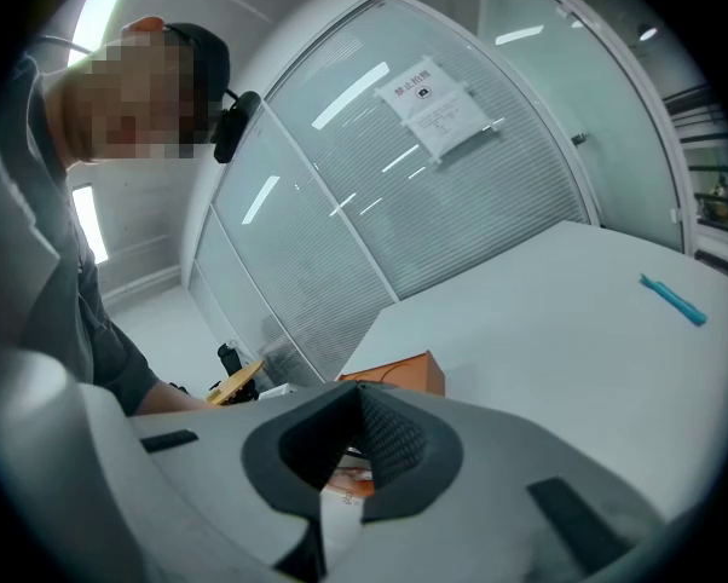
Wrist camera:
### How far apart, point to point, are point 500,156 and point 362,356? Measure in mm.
1002 mm

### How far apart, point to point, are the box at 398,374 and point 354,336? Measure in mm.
933 mm

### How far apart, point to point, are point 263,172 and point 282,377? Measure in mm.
2190 mm

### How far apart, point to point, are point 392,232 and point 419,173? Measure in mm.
308 mm

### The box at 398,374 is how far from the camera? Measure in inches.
13.6 in

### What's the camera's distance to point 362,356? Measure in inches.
25.9 in

